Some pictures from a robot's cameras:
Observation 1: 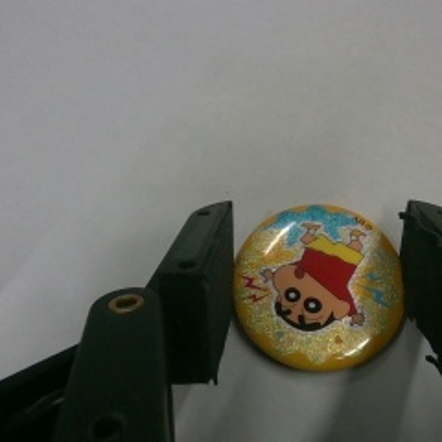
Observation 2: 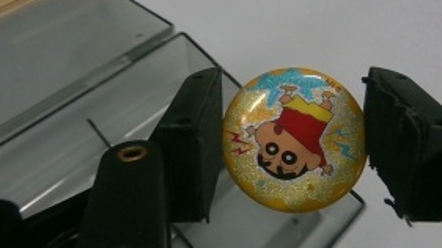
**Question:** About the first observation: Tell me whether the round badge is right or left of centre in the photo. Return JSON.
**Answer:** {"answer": "right"}

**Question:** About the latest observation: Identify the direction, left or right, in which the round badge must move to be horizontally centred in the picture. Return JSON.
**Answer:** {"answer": "left"}

